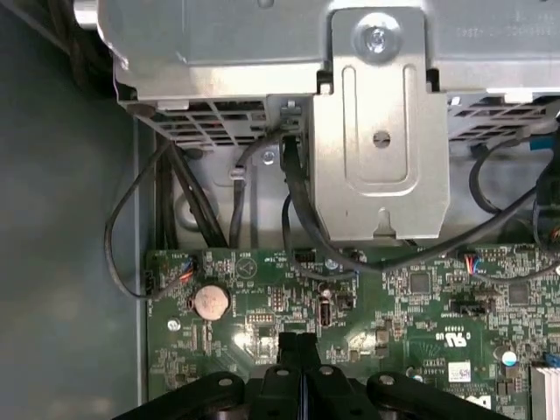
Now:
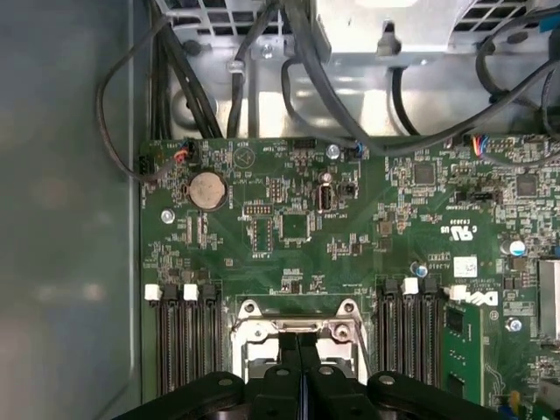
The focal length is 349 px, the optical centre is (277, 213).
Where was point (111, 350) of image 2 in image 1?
out of view
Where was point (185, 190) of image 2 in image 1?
[191, 303]
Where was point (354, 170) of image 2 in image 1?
[353, 279]
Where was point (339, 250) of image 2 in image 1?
[338, 357]
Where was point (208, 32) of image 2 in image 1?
[210, 145]
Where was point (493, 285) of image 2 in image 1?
[487, 390]
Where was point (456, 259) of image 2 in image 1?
[450, 364]
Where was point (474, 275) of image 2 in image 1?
[468, 380]
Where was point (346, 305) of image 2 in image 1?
hidden
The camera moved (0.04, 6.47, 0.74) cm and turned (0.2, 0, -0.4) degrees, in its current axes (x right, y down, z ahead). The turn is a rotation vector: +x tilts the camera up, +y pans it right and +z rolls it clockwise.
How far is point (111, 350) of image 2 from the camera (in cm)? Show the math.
In image 1: out of view, so can't triangulate
Depth ≈ 17.0 cm
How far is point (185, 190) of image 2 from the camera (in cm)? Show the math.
In image 1: (191, 303)
Lens distortion: small
Corrected for the turn = (191, 303) rotated by (-0.2, 0, 0.4) degrees = (190, 304)
Disparity in y = 304 − 190 = 114 px
Pixels from centre = 304 − 213 = 91 px
Depth = (focal length × move down − pixels from centre × move ahead) ÷ disparity = (349 × 6.47 − 91 × 0.74) ÷ 114 = (2258.03 − 67.34) ÷ 114 = 2190.69 ÷ 114 = 19.2 cm
